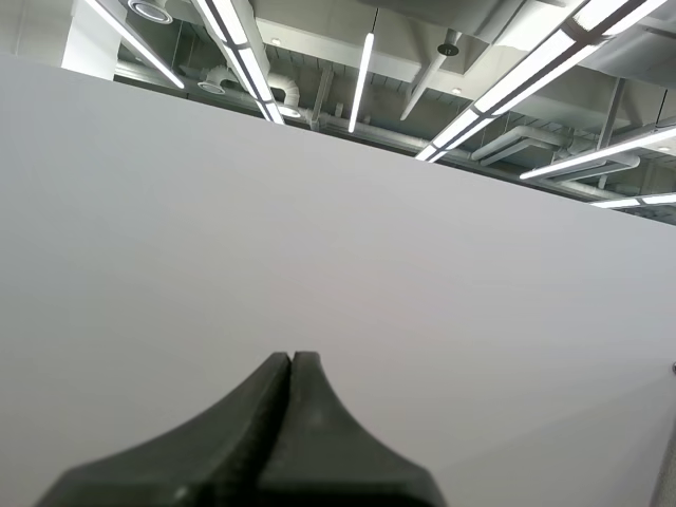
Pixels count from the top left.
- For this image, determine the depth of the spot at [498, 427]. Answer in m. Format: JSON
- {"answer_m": 0.46}
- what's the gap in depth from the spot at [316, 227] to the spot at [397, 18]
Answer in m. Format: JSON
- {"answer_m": 3.07}
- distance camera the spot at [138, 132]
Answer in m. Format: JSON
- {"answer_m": 0.43}
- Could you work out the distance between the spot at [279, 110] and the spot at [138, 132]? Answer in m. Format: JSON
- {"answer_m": 4.24}
